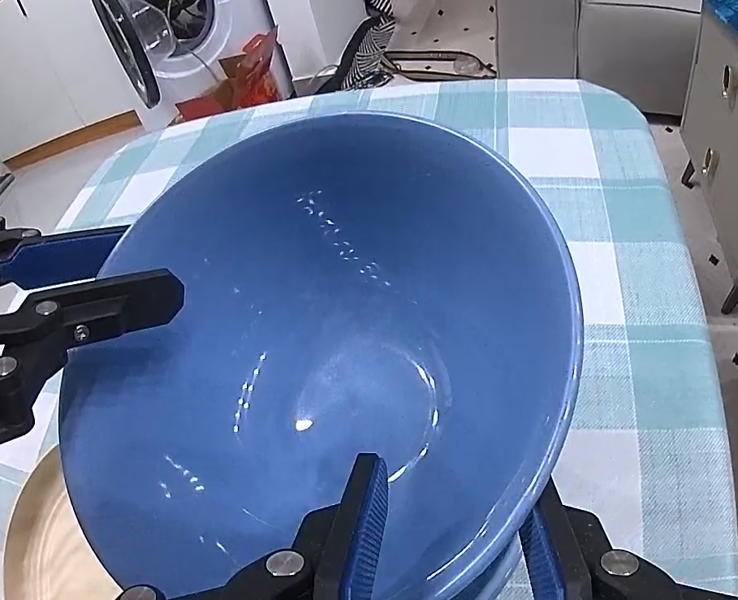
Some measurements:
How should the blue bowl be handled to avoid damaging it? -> Grip the rim firmly but gently.
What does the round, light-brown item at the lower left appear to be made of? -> Wood
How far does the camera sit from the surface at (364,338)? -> 193 mm or so.
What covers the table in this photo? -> The table is covered with a checked cloth in white and pale blue-green.
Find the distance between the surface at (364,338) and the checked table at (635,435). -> My estimate is 167 mm.
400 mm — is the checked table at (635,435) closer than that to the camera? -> Yep
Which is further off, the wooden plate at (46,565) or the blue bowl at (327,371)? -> The wooden plate is further away.
